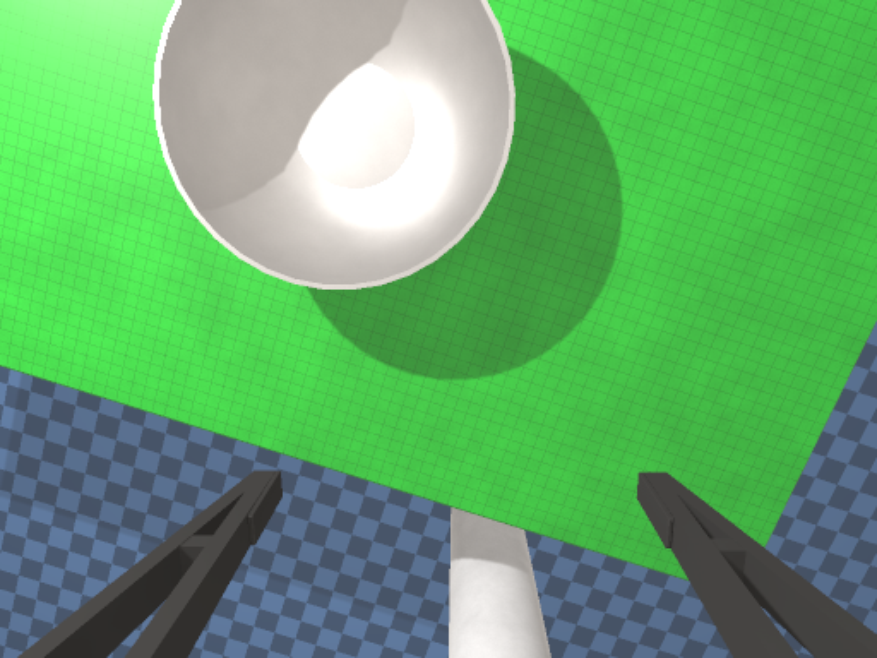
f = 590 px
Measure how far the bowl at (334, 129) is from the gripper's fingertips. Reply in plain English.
About 316 mm straight-line.
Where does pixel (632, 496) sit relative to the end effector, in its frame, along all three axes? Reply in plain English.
132 mm right, 160 mm down and 286 mm forward.
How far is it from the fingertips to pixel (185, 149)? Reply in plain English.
Close to 297 mm.
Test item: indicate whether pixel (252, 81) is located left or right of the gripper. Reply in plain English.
Looks like left.
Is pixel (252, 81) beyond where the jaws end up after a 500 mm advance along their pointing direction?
nope
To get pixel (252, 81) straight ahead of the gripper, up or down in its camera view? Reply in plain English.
Shift up.
